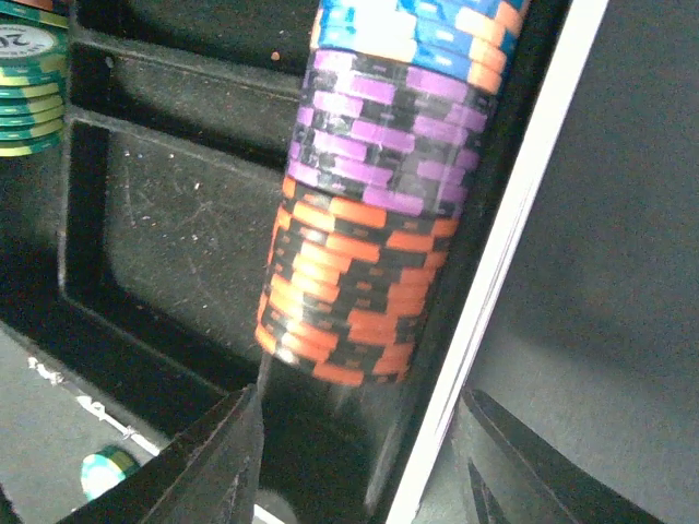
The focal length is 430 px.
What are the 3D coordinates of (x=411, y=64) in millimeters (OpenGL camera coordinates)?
(11, 33, -71)

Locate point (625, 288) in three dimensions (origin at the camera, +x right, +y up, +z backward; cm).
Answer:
(6.6, -0.6, -9.9)

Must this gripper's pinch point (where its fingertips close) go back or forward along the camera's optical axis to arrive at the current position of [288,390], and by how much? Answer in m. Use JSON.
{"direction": "forward", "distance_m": 0.041}

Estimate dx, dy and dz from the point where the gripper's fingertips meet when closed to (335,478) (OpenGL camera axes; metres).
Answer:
(-0.005, -0.029, -0.027)

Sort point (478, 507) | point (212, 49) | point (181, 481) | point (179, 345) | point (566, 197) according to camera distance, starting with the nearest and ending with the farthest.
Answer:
point (181, 481)
point (478, 507)
point (566, 197)
point (212, 49)
point (179, 345)

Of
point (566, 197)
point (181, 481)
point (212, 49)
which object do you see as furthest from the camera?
point (212, 49)

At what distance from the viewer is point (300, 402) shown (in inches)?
5.52

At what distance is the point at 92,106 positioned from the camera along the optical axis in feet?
0.491

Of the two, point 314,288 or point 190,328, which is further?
point 190,328

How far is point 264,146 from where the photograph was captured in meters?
0.130

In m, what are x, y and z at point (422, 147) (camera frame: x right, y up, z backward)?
(0.014, 0.021, -0.076)

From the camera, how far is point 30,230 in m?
0.185

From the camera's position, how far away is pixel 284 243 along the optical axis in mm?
90

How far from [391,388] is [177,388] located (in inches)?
2.80

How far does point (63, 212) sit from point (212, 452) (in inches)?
5.33

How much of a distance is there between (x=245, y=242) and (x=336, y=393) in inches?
2.25

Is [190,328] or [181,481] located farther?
[190,328]

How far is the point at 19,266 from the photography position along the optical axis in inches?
7.15

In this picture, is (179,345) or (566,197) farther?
(179,345)

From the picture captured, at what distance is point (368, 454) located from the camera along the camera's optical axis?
0.433 ft

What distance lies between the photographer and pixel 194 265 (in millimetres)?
153

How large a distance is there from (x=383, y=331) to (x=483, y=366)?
45mm

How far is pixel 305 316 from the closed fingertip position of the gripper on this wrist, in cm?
2.6

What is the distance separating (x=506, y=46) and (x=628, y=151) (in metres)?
0.041

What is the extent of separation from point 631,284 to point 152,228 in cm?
15.3

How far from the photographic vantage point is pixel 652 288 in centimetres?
9.7

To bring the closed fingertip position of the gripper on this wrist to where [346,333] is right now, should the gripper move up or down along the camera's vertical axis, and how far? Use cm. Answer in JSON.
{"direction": "up", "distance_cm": 1.9}
